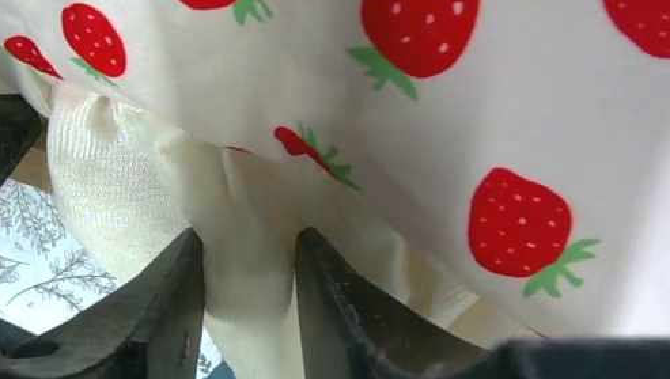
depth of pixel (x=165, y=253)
119 millimetres
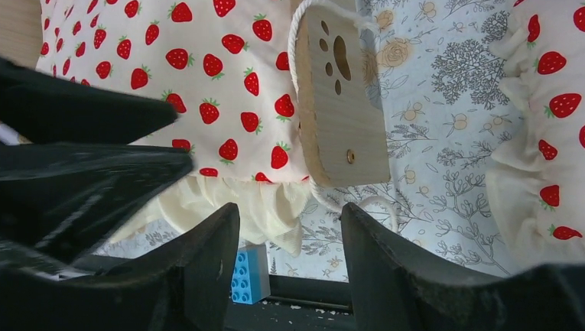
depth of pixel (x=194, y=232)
104 millimetres
